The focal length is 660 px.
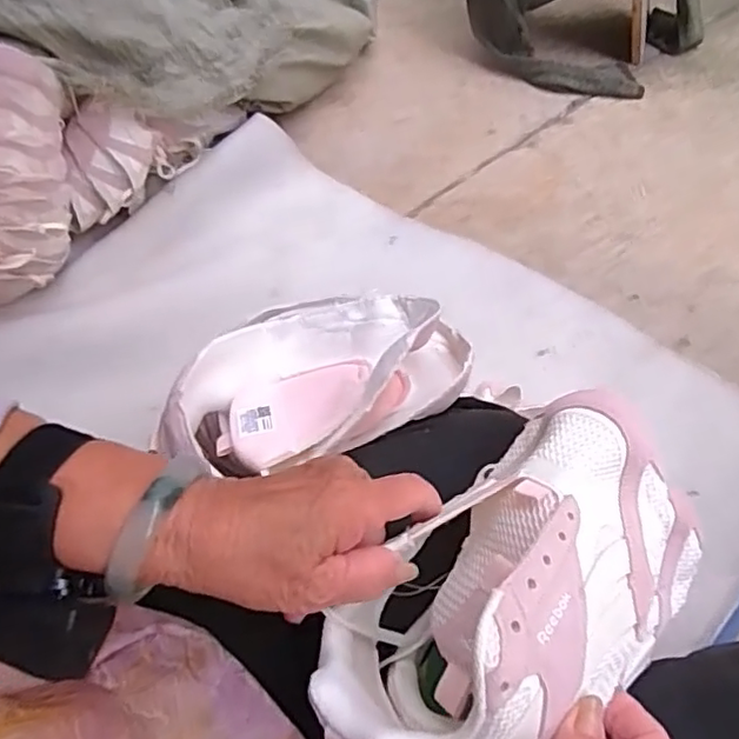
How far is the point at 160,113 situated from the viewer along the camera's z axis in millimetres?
1056

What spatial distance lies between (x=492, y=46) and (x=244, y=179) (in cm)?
54.9

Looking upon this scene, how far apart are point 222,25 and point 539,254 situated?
627 mm

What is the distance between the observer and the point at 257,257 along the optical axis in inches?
40.75

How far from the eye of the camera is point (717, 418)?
0.791 m

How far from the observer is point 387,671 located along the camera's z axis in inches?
15.11

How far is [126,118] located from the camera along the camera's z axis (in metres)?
0.987

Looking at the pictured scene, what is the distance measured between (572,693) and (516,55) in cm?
119.6

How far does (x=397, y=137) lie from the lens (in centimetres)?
115.2

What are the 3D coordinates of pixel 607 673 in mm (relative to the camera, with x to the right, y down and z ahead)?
(108, 136, 296)

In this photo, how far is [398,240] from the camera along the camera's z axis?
40.21 inches

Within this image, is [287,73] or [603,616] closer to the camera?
[603,616]

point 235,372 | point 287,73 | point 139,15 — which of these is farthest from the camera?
point 287,73

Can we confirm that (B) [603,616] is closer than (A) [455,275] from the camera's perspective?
Yes

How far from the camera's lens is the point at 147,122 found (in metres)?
1.059

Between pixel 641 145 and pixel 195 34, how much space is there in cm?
75.5

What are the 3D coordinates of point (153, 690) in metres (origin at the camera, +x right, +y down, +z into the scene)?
(-0.093, 0.140, 0.312)

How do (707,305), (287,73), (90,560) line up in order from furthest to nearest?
(287,73) > (707,305) > (90,560)

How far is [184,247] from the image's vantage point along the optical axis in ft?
3.475

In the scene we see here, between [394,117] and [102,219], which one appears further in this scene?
[394,117]

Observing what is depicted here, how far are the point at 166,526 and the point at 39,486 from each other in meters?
0.052

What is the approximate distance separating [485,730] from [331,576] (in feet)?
0.285

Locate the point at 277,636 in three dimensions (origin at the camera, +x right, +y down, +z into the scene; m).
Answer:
(-0.045, 0.133, 0.346)
